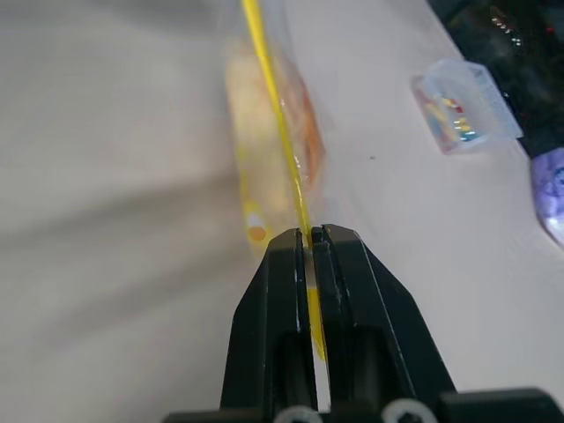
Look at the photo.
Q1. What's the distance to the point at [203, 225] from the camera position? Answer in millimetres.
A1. Looks like 186mm.

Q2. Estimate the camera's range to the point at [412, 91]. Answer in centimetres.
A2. About 39.1cm.

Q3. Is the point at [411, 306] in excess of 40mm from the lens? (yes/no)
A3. yes

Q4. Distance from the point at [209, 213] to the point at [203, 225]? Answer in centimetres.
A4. About 0.8cm apart.

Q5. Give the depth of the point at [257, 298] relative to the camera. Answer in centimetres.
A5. Depth: 7.0cm.

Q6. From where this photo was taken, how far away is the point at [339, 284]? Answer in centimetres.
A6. Its depth is about 7.2cm.

